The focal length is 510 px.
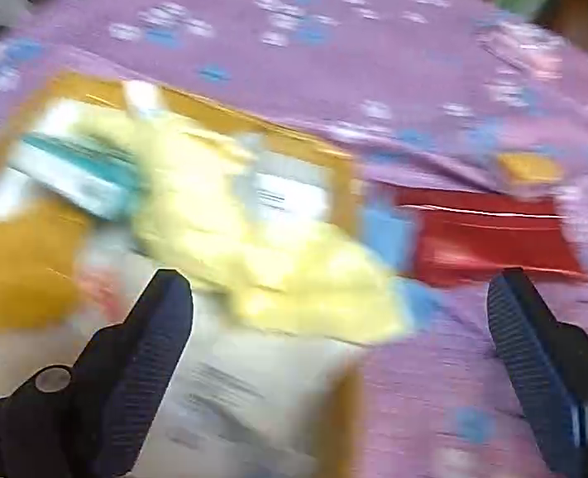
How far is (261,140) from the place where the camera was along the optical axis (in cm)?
28.5

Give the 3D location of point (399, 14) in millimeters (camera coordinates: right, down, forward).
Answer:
(118, -251, 526)

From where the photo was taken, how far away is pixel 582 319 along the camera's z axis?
32.4 cm

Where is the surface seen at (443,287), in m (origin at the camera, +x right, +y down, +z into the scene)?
(0.089, 0.031, 0.298)

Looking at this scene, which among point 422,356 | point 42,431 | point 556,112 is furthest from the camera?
point 556,112

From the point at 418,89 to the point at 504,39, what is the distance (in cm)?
20.7

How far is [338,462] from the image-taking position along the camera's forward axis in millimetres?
190

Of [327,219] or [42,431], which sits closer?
[42,431]

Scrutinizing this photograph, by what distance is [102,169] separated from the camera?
20.5cm

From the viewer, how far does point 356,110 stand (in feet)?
1.282

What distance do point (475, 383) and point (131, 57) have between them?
0.307 meters

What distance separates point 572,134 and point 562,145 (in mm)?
44

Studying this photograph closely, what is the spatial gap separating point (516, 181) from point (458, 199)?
0.212 feet

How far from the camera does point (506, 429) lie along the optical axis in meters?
0.255

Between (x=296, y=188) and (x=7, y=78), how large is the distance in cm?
19.7

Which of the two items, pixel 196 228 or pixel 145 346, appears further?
pixel 196 228

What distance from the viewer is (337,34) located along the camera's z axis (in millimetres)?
455

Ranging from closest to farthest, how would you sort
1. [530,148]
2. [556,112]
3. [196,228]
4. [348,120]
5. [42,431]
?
1. [42,431]
2. [196,228]
3. [348,120]
4. [530,148]
5. [556,112]

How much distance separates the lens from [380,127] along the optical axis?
1.267 feet

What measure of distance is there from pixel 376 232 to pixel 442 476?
0.135 m

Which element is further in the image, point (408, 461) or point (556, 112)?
point (556, 112)

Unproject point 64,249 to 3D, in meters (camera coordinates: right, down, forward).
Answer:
(-0.095, 0.007, 0.197)

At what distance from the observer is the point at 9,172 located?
0.787 feet
